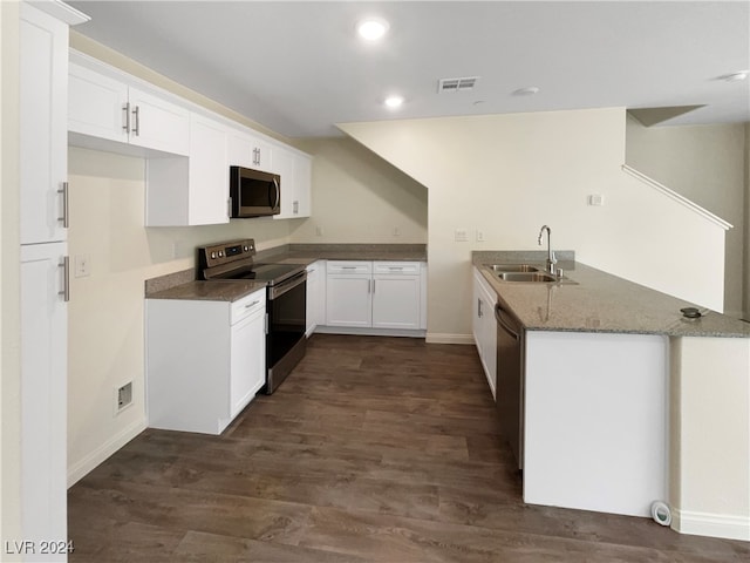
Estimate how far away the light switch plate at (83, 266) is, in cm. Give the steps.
Endpoints: (82, 255), (82, 277)
Actual span ≈ 11.5 cm
Apparent span = 277 − 255 = 22 px
Focal length ≈ 420 px
Distance from the camera = focal length × actual span ÷ apparent span = 420 × 11.5 ÷ 22 = 219.5 cm
